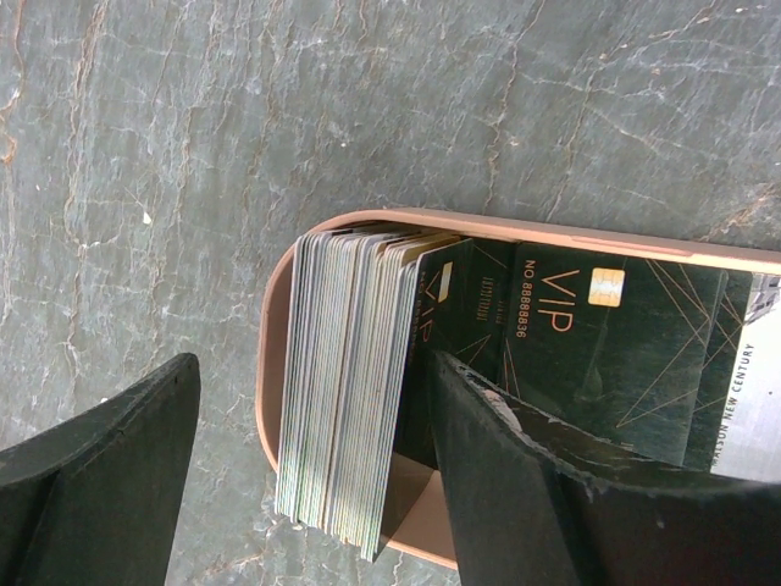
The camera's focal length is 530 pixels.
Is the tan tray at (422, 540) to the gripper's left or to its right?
right
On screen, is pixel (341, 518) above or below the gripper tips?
below
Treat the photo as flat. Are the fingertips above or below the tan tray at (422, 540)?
above
